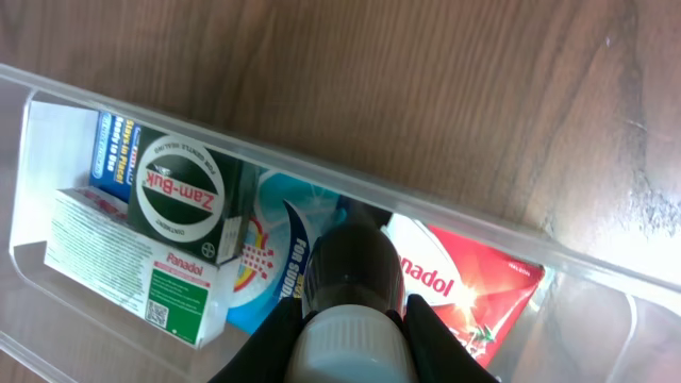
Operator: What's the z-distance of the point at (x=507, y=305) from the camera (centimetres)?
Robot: 15.9
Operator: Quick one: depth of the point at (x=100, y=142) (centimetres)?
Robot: 22.3
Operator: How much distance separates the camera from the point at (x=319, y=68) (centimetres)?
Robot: 21.0
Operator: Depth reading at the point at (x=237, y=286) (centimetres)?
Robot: 20.2
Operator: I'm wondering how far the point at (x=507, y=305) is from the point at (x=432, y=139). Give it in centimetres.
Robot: 9.2
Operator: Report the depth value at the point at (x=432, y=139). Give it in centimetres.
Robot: 19.2
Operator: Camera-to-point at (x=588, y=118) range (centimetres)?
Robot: 16.9
